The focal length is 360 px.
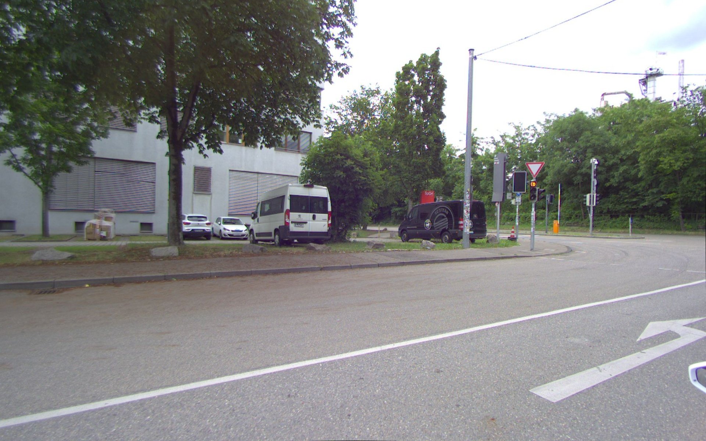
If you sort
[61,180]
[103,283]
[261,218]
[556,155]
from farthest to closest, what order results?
[556,155], [61,180], [261,218], [103,283]

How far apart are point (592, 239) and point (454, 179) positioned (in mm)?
36814

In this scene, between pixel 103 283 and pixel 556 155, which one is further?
pixel 556 155

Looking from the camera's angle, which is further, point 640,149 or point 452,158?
point 452,158

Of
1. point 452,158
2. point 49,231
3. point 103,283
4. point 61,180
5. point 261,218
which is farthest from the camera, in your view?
point 452,158

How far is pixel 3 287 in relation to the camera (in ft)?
22.9

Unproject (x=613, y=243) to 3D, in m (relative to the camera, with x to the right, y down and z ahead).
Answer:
(14.41, 1.10, 20.27)

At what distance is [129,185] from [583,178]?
46.8 meters

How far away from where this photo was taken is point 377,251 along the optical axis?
13.6 meters

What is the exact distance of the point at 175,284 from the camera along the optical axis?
7.62 m

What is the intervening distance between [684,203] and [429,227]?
28.6 metres

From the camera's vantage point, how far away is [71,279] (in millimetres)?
7544

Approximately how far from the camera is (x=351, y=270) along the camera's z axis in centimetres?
1031

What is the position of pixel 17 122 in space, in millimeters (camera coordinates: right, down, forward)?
(-17468, -4995, 18670)

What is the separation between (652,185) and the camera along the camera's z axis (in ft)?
110

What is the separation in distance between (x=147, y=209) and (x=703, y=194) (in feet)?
146

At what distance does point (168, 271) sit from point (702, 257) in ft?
59.6

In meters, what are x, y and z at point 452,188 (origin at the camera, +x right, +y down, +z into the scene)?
(14.63, -5.08, 55.02)

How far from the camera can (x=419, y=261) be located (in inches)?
480

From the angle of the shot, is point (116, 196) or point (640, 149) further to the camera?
point (640, 149)

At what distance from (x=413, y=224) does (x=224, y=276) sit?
14785 mm

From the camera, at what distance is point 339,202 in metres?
17.9

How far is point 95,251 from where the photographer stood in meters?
10.8
